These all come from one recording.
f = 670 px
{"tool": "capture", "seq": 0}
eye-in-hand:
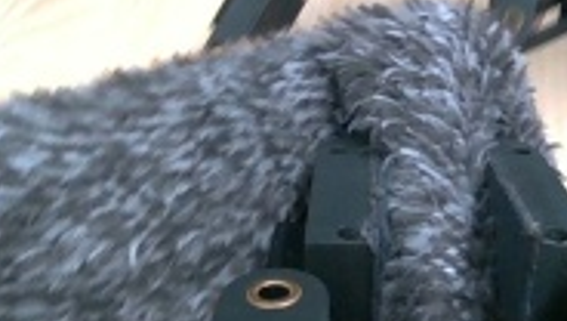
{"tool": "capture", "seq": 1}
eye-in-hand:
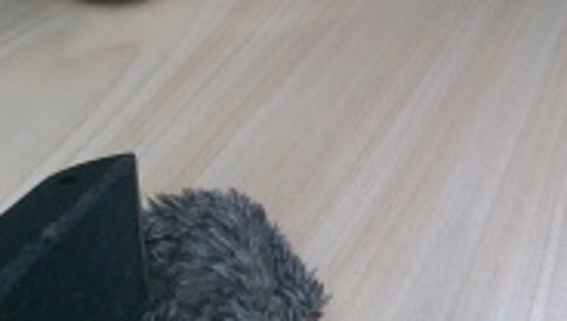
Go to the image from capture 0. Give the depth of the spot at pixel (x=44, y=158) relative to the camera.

Approximately 3.7 inches.

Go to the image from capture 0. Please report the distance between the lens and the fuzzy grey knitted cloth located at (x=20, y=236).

Approximately 3.6 inches.

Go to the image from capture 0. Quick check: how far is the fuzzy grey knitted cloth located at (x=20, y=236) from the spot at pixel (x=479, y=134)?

Approximately 2.5 inches.

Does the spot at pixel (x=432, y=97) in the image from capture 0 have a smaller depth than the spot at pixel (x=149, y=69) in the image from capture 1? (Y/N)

Y.

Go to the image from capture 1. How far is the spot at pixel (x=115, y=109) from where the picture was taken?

Approximately 8.4 inches.

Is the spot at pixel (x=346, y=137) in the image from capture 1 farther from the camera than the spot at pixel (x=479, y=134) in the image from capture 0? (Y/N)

Y.

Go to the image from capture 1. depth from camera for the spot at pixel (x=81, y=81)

Approximately 8.6 inches.

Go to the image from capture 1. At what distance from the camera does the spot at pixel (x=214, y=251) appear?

Approximately 5.8 inches.

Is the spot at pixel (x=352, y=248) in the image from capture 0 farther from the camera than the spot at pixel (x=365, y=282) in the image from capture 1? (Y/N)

N.

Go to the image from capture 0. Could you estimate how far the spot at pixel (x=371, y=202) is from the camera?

Approximately 3.2 inches.

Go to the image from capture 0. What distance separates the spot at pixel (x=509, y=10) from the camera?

Approximately 5.8 inches.

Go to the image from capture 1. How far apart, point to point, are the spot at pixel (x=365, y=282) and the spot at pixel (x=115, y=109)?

Approximately 3.7 inches.

